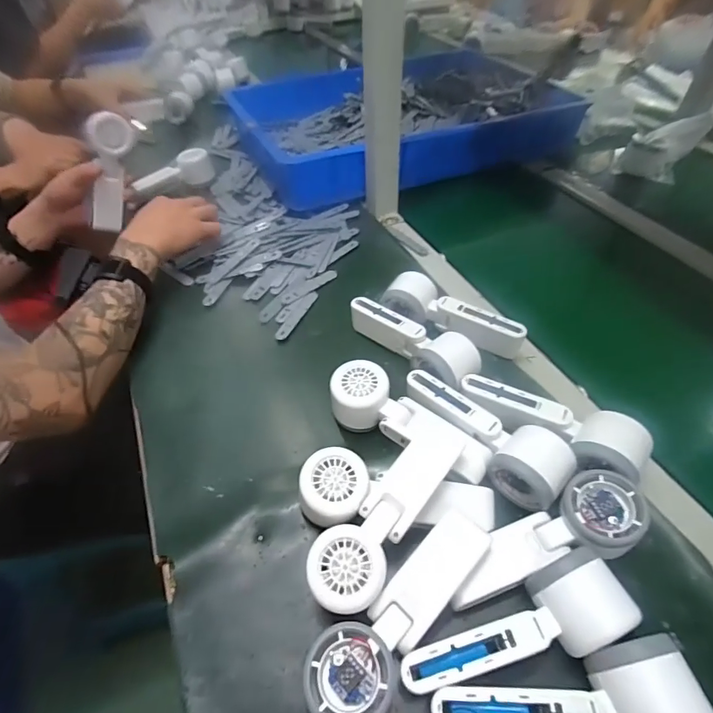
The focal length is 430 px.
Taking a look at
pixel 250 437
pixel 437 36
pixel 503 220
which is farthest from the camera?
pixel 437 36

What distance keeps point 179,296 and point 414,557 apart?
449 millimetres

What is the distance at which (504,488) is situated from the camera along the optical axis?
389mm

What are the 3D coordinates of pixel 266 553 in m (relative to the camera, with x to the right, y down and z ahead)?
(-0.078, 0.169, 0.372)

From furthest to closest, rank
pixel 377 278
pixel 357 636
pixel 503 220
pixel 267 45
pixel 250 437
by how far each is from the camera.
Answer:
1. pixel 267 45
2. pixel 503 220
3. pixel 377 278
4. pixel 250 437
5. pixel 357 636

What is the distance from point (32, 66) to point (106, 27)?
0.293 metres

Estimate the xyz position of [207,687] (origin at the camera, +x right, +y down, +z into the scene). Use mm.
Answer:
(-105, 233, 305)

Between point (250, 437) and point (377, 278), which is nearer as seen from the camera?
point (250, 437)

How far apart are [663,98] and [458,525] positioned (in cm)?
113.7

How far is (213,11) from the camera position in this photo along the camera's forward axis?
1.587m

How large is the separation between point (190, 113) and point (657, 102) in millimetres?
1071

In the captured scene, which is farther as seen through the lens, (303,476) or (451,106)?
(451,106)

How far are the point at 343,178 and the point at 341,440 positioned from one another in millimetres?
446

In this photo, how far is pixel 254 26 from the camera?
1.511 meters

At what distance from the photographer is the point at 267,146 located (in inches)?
27.65

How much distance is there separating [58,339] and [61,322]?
0.025 meters

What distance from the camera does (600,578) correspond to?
0.304 m

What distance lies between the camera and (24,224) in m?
0.634

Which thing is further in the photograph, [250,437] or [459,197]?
[459,197]

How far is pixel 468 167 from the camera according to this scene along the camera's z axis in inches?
31.00

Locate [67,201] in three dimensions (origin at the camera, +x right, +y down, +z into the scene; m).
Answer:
(-0.416, -0.223, 0.624)

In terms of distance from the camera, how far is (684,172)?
873mm

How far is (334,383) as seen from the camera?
42.5 centimetres
